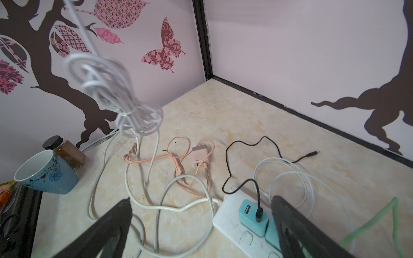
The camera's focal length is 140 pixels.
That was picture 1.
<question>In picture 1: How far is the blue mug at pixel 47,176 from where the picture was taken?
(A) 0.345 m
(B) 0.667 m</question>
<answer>A</answer>
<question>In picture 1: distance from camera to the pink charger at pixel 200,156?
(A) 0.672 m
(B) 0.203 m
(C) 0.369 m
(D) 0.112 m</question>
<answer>C</answer>
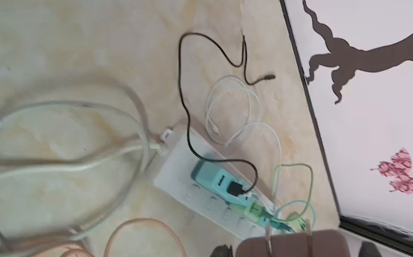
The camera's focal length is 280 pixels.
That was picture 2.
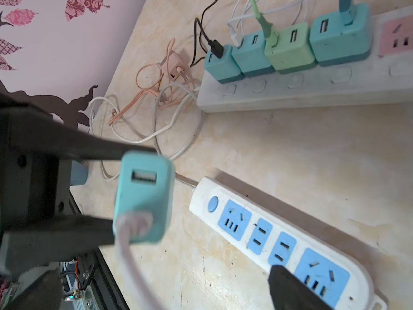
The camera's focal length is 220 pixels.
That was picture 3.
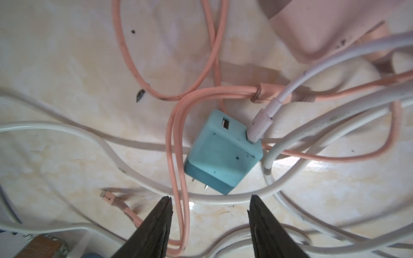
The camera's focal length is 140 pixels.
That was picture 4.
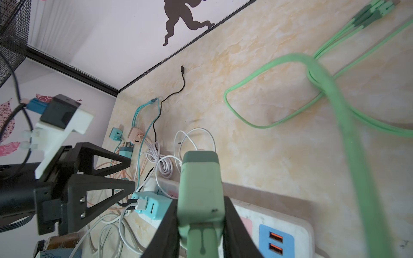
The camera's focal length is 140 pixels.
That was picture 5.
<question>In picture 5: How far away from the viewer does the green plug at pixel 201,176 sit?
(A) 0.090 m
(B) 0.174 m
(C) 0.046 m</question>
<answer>A</answer>
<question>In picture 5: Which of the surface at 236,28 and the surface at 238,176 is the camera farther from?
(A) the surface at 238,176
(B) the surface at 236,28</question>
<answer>B</answer>
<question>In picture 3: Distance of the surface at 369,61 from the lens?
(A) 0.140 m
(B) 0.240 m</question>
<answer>B</answer>
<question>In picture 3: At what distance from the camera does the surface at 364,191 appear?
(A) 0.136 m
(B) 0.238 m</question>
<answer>B</answer>
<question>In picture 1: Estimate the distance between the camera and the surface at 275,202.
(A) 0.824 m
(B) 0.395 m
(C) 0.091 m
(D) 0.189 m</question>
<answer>C</answer>
